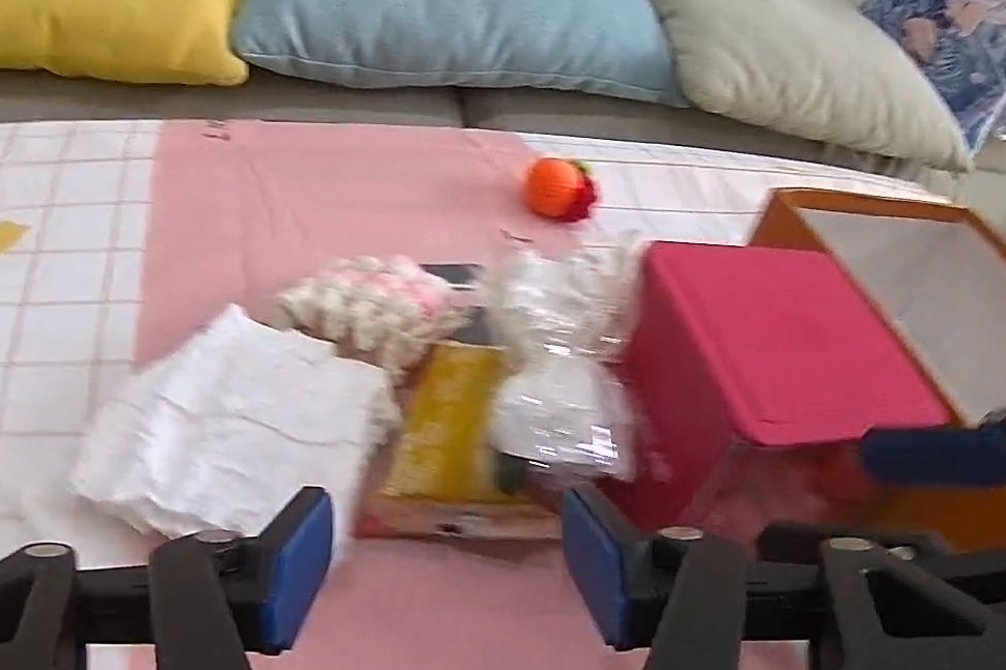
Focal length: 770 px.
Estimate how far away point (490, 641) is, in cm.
30.3
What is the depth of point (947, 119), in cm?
77.4
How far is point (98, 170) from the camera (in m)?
0.491
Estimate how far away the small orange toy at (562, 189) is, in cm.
53.7
